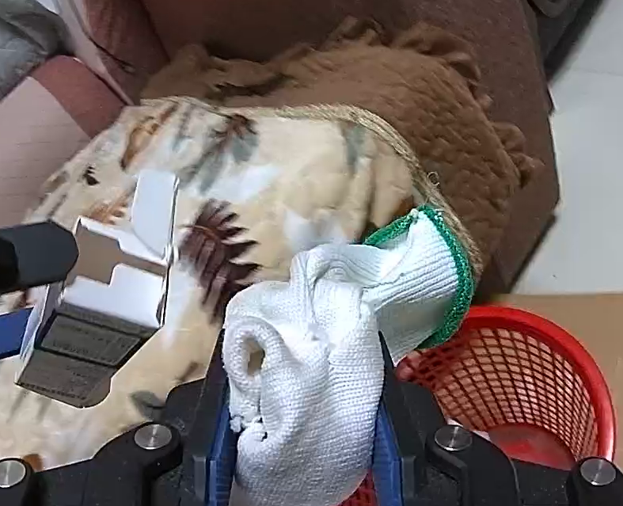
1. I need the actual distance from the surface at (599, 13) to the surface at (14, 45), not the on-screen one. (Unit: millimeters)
~1450 millimeters
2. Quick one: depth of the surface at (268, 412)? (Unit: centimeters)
Maybe 9.5 centimeters.
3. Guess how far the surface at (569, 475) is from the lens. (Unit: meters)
0.072 meters or so.
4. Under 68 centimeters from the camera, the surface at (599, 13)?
nope
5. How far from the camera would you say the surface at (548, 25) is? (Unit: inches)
I'd estimate 32.6 inches.
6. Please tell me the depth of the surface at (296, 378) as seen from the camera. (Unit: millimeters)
Close to 96 millimeters.
